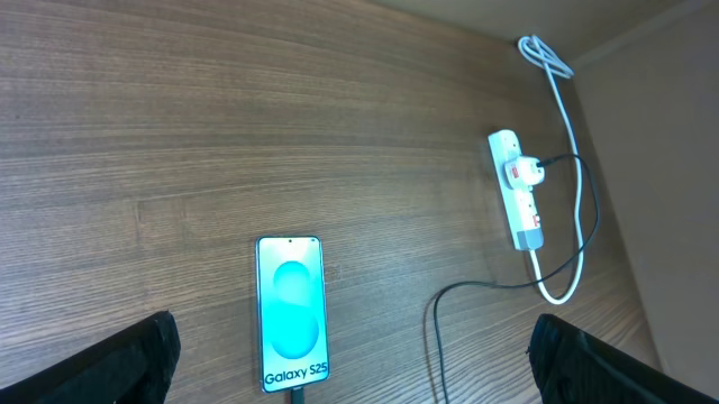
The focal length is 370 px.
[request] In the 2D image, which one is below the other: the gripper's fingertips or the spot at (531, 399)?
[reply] the spot at (531, 399)
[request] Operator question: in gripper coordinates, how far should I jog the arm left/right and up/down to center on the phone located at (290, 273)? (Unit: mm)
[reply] 70 millimetres to the left, then 153 millimetres down
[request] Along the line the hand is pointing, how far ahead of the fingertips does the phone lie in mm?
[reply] 228 millimetres
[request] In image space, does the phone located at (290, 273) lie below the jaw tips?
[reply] no
